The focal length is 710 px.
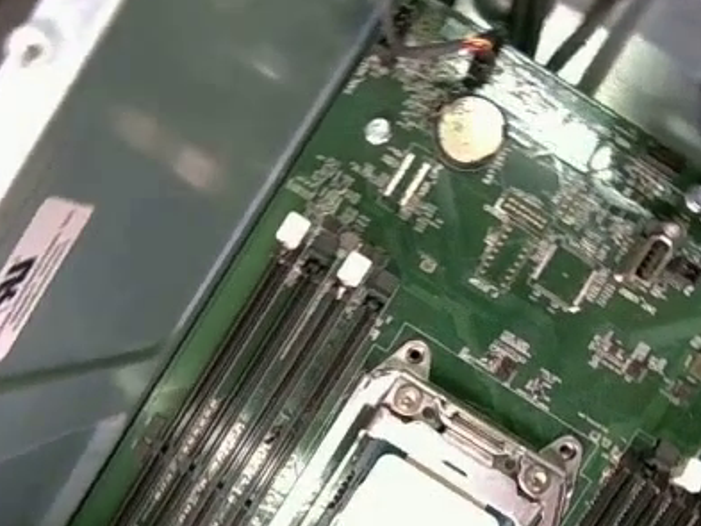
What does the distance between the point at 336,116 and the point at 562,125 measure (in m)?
0.070

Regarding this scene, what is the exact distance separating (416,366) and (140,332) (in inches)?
3.22

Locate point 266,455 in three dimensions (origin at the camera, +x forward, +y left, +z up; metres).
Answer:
(0.215, 0.026, -0.060)

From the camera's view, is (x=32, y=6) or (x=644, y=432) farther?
(x=644, y=432)

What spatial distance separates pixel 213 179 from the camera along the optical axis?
170 millimetres

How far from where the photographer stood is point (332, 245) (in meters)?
0.202

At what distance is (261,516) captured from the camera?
21.5cm

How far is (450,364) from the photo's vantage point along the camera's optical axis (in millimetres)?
216

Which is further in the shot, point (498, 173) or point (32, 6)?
point (498, 173)

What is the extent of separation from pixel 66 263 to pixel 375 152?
11.7 centimetres

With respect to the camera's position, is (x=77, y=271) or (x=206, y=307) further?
(x=206, y=307)

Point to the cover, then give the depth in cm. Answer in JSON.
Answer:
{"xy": [441, 428], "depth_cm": 21.0}

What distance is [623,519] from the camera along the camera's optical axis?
20.7 cm

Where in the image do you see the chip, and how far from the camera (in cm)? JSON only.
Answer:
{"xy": [414, 519], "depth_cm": 20.5}

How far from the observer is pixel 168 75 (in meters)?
0.119

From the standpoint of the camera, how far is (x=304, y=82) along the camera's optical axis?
0.636ft

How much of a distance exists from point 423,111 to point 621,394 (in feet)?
0.351

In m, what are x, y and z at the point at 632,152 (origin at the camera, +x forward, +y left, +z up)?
(0.216, -0.087, 0.034)

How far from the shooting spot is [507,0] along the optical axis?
23.5 centimetres
